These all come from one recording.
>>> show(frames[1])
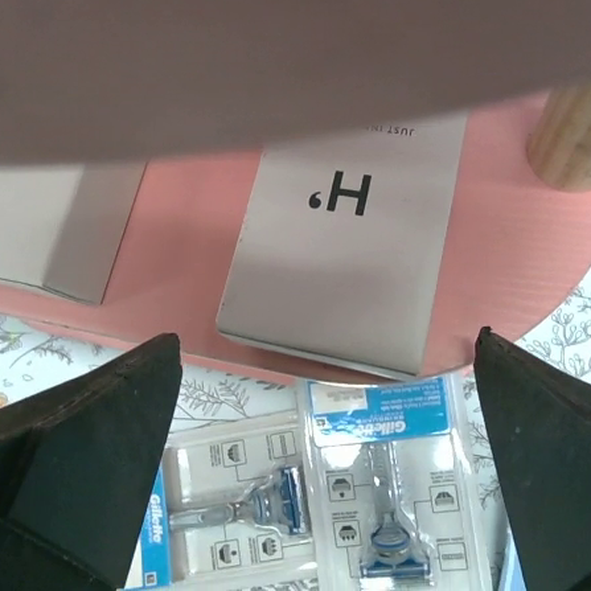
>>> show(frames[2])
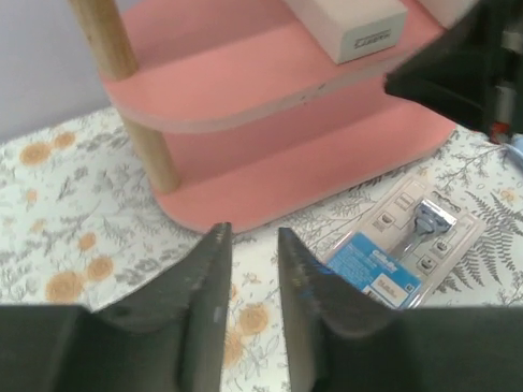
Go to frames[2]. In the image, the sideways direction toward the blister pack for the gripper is right.
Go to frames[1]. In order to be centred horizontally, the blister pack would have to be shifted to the left.
